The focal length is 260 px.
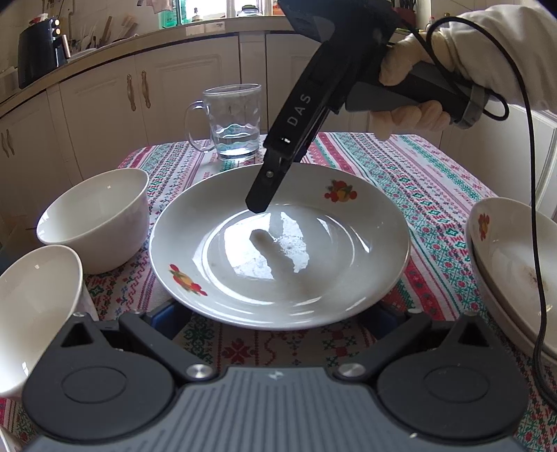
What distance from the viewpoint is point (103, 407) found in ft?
0.129

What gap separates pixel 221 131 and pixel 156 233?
0.666ft

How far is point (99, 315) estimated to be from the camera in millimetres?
150

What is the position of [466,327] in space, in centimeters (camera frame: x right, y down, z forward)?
(6.9, 3.3, 7.0)

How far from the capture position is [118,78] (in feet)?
2.223

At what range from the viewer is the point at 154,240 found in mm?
155

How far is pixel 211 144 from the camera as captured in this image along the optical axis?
0.402m

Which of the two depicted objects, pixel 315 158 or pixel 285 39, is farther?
pixel 285 39

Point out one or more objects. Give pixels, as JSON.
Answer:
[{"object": "glass mug", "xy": [236, 121]}]

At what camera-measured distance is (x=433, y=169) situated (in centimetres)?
31.6

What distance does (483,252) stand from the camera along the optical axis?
159mm

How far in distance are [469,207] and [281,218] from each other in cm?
22.2

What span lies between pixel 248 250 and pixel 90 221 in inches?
6.32

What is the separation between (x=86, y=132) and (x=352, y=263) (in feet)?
3.603

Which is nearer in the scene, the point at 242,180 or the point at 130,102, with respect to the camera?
the point at 242,180

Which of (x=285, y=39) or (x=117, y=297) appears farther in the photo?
(x=285, y=39)

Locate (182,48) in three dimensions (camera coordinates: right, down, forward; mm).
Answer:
(-310, -616, 657)

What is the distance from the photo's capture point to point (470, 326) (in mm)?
71
